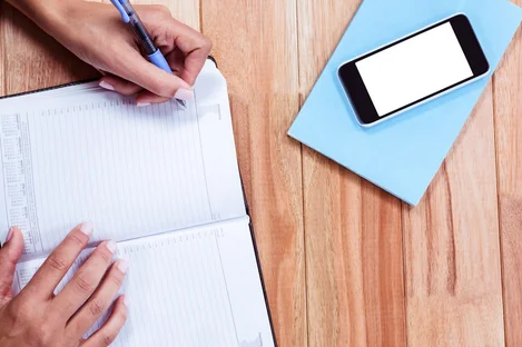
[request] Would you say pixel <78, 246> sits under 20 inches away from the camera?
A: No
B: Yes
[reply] A
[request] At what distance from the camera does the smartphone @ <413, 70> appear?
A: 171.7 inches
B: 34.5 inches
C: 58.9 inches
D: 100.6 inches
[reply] B
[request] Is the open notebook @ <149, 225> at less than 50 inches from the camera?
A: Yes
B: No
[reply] A
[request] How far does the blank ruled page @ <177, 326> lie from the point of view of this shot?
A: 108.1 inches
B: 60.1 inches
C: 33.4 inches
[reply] C
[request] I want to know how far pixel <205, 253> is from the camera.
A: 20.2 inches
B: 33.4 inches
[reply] B
